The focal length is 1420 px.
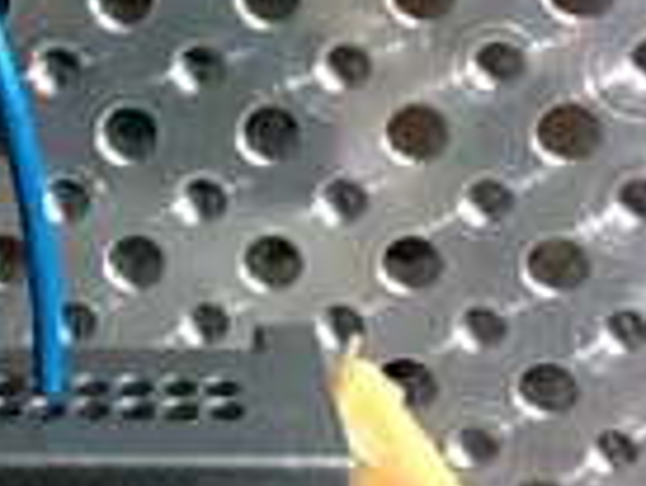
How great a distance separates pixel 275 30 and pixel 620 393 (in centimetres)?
7.5

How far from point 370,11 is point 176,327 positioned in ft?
0.18

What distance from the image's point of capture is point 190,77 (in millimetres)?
200

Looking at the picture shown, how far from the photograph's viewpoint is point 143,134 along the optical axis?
0.674ft

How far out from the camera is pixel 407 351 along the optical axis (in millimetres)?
217

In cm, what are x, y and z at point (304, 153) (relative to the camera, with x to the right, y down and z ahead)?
(-0.3, -1.3, 20.3)

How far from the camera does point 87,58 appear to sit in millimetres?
196

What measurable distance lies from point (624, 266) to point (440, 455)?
0.130 ft

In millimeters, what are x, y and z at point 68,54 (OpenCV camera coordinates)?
(-36, -27, 199)

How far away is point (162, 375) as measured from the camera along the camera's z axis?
0.12 metres

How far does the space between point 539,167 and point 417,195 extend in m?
0.02

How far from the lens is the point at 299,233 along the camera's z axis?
8.20 inches

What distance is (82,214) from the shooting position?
0.21 meters

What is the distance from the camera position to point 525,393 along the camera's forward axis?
22.2 cm

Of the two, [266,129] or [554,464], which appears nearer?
[266,129]

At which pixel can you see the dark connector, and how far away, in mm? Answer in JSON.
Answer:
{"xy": [91, 436], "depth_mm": 116}

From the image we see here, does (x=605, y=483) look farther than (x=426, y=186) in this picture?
Yes
